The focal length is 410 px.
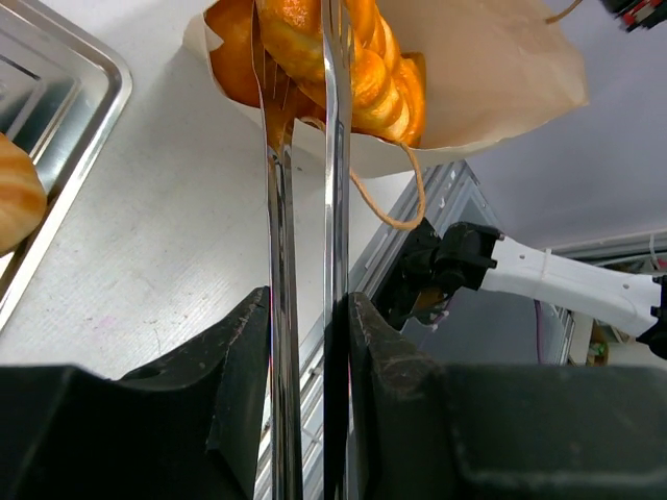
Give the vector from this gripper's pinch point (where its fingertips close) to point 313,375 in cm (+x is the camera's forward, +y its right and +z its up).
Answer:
(37.0, -1.1, -13.8)

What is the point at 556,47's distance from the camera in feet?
1.16

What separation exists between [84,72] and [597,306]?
62.6cm

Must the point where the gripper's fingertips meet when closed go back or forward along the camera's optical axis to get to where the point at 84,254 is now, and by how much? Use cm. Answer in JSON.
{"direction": "forward", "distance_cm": 23.1}

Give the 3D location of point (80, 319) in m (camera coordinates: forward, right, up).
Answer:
(0.371, -0.224, -0.060)

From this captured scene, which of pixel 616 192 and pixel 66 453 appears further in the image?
pixel 616 192

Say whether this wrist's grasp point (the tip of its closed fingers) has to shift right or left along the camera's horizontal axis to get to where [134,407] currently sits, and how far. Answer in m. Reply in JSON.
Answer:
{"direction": "left", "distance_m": 0.017}

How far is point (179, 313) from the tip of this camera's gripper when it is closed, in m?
0.32

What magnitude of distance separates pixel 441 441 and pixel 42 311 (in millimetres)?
408

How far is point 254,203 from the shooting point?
503 mm

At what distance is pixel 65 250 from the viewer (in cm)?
37.1

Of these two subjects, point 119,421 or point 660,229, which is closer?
point 119,421

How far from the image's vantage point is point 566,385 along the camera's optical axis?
0.107 feet

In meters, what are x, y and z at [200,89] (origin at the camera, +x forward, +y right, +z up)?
(0.480, -0.148, 0.195)

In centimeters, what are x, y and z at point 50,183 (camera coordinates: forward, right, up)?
(37.1, -25.2, 6.4)

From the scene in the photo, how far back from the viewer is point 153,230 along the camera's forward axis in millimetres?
423

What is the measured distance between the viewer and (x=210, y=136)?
47.9cm

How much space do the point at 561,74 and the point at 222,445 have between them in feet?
1.35

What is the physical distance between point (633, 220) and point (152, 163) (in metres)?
0.79

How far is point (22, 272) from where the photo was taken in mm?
347

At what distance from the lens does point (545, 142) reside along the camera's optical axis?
701 millimetres

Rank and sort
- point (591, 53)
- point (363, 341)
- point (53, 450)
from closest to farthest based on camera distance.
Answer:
point (53, 450) < point (363, 341) < point (591, 53)

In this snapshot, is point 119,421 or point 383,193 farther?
point 383,193

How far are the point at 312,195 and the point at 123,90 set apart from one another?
0.834 ft

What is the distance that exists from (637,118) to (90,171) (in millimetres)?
739

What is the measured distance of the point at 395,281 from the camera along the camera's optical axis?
0.63m

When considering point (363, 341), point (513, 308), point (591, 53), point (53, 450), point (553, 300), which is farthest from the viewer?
point (513, 308)
